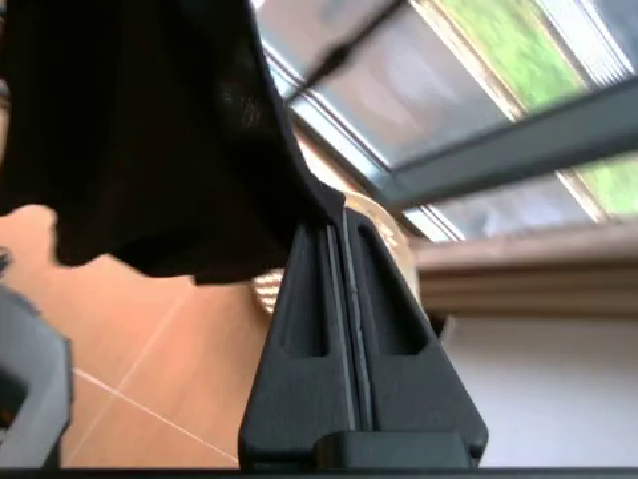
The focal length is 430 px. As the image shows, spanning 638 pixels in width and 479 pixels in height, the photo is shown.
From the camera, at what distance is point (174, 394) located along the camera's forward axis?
1.130m

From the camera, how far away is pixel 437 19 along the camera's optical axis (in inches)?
42.16

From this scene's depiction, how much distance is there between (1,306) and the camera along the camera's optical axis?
0.764m

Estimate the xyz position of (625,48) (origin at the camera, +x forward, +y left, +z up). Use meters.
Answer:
(0.911, -0.637, 0.397)

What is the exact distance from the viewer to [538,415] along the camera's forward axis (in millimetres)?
1138

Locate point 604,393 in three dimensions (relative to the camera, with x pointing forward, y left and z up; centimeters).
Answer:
(105.0, -68.5, -36.9)

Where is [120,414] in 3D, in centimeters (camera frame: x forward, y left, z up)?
(104.2, 49.2, -43.4)

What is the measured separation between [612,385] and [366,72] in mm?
1058

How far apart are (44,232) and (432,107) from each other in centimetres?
111.6

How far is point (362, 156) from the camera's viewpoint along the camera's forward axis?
1544 mm

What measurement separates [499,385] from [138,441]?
3.320ft

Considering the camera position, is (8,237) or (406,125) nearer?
(8,237)

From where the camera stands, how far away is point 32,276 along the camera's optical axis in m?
0.993

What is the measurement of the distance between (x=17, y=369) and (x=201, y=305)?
1.657ft

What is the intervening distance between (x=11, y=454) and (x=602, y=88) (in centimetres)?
137.5

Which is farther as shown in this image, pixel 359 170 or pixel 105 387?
pixel 359 170

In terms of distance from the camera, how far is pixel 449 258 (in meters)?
1.299

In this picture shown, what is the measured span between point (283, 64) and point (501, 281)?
3.137 feet

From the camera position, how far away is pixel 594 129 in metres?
0.902

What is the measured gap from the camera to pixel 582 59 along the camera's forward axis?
3.200ft
